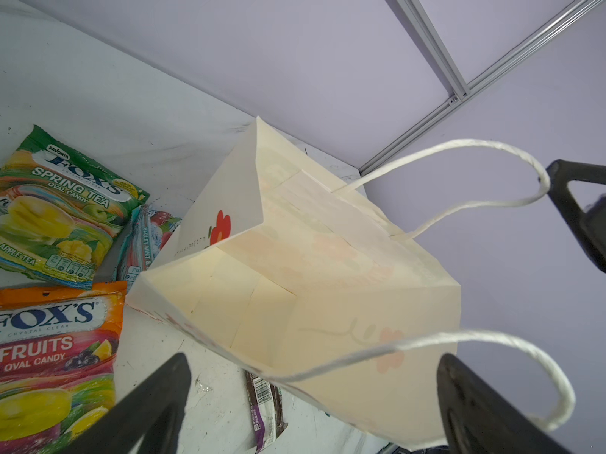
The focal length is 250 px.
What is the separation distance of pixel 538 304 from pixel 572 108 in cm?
44.9

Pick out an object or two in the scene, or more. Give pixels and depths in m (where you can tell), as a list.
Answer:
- paper bag (314, 275)
- orange-purple pouch (34, 354): 0.237 m

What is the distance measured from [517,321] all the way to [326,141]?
69.1 centimetres

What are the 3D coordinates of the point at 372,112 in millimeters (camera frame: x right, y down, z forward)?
(210, -320, 746)

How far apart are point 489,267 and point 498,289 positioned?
0.181 ft

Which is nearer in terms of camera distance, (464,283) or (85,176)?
(85,176)

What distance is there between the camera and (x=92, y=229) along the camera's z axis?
0.306 m

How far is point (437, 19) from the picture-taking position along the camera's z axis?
1.782 feet

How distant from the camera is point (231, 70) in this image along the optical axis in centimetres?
56.5

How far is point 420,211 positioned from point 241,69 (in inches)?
25.29

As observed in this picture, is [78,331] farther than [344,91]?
No

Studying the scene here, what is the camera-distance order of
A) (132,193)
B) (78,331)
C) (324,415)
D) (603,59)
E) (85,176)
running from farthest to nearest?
(603,59) → (324,415) → (132,193) → (85,176) → (78,331)

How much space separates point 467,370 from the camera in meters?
0.079

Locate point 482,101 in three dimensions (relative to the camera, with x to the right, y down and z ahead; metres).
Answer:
(0.529, -0.344, 0.717)

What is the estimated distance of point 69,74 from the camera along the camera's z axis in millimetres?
396

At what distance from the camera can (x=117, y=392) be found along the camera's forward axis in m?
0.288

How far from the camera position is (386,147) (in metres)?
0.907

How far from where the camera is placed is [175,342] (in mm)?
342
